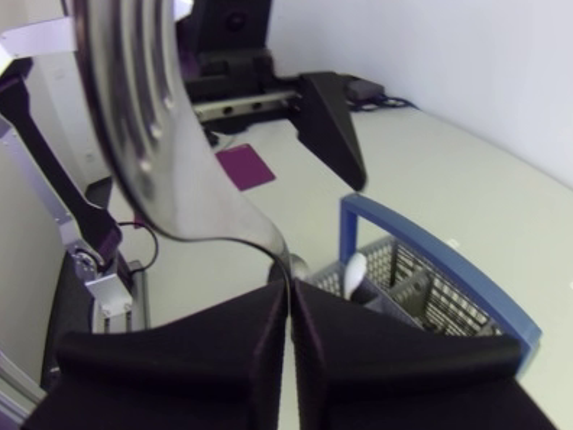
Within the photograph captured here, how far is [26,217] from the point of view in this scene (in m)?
1.500

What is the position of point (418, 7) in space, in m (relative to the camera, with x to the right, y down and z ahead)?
(0.396, -0.617, 0.785)

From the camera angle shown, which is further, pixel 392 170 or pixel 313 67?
pixel 313 67

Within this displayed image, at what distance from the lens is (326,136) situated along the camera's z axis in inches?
7.58

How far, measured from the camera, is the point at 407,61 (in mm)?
950

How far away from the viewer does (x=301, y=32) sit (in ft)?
5.220

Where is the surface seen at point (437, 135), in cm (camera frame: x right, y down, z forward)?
(41.8, -21.8, 82.4)

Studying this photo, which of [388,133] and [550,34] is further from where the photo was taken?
[388,133]

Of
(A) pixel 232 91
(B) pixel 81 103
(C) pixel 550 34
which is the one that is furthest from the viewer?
(B) pixel 81 103

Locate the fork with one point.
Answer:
[180,174]

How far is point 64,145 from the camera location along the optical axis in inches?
91.25

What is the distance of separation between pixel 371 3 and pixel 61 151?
2.551 meters

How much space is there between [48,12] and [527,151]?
3.150m

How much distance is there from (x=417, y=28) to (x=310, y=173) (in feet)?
1.945

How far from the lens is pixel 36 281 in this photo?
4.684 feet

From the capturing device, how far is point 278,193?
71.4 cm

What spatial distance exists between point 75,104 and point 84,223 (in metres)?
2.585

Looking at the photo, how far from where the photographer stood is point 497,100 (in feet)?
2.231
